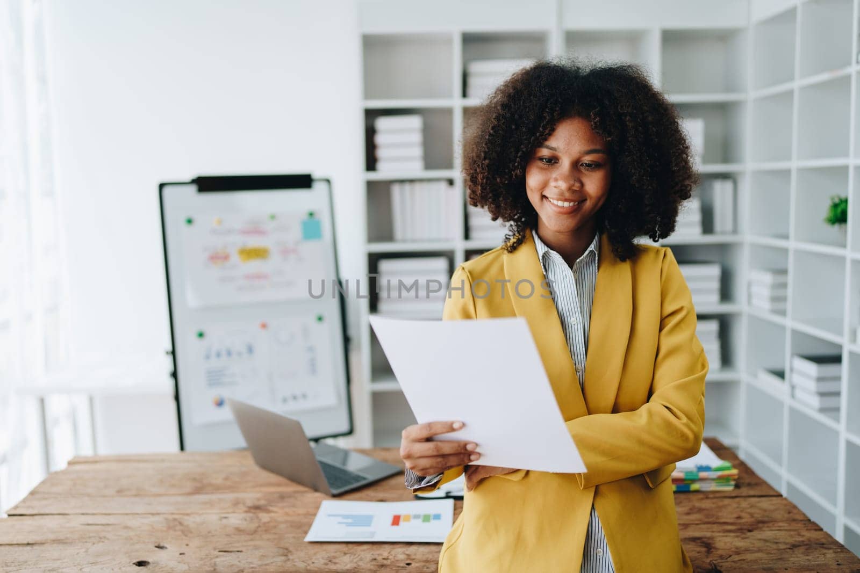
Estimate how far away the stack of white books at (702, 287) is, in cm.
325.4
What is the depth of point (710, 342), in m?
3.28
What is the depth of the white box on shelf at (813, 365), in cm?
270.9
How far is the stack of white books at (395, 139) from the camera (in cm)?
314.1
